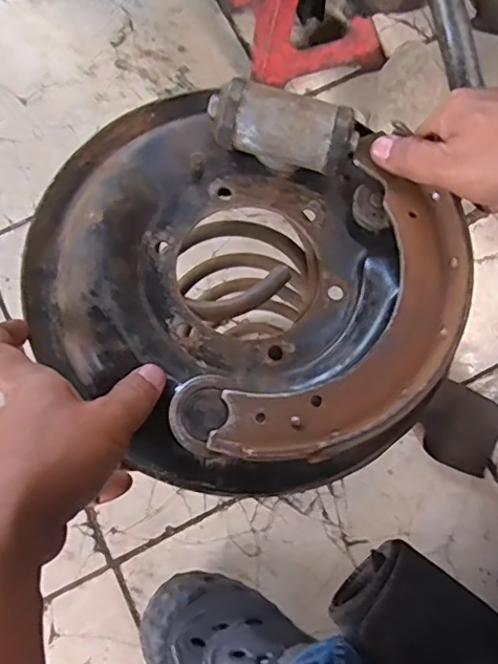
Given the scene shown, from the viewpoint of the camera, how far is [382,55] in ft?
2.466

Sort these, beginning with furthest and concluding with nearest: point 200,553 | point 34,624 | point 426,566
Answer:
point 200,553
point 426,566
point 34,624

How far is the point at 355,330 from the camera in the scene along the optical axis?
36.4 centimetres

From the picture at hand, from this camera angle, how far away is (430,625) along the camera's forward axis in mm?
431

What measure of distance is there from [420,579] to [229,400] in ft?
0.863

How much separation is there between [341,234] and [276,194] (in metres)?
0.051

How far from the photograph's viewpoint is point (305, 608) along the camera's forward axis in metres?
0.606

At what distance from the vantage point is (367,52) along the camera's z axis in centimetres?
74.5

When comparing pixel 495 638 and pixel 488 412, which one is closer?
pixel 495 638

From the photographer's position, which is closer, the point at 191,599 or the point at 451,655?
the point at 451,655

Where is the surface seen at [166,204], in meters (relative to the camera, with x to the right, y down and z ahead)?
(-0.054, -0.083, 0.390)

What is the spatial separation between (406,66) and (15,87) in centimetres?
48.8

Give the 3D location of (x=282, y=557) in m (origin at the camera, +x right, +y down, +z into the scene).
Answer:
(0.036, 0.239, 0.621)

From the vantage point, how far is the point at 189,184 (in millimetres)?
397

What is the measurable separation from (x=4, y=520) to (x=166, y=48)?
27.78 inches

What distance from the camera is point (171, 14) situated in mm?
789

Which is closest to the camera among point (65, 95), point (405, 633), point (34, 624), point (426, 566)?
point (34, 624)

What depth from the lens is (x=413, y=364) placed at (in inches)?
13.42

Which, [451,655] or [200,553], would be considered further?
[200,553]

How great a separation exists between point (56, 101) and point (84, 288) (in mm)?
512

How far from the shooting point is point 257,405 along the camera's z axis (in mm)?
323

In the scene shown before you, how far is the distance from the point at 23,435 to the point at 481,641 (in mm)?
388

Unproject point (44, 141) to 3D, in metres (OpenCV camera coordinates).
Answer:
(-0.253, -0.236, 0.748)
